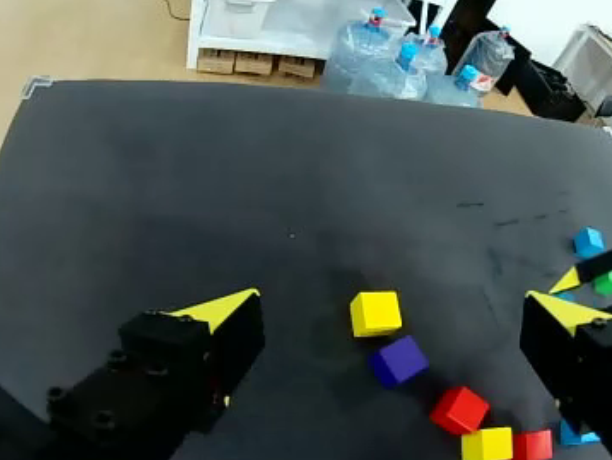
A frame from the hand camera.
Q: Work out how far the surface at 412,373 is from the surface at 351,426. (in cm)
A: 6.4 centimetres
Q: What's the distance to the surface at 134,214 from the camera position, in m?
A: 0.296 metres
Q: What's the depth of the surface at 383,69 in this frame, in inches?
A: 47.1 inches
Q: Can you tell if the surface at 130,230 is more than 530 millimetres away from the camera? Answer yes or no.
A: No
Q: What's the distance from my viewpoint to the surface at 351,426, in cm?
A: 24.7 centimetres
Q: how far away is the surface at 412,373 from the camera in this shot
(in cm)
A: 24.8 centimetres
